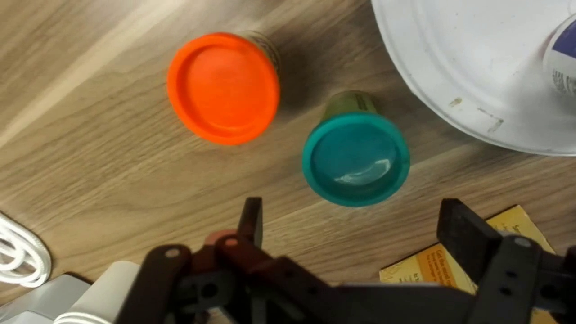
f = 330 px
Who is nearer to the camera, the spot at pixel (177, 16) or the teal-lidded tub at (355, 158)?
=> teal-lidded tub at (355, 158)
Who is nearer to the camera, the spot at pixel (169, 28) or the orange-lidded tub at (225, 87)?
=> orange-lidded tub at (225, 87)
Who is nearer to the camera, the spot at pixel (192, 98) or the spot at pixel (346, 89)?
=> spot at pixel (192, 98)
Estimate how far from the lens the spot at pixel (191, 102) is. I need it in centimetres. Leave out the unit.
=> 15.6
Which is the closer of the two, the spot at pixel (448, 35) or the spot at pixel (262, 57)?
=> spot at pixel (262, 57)
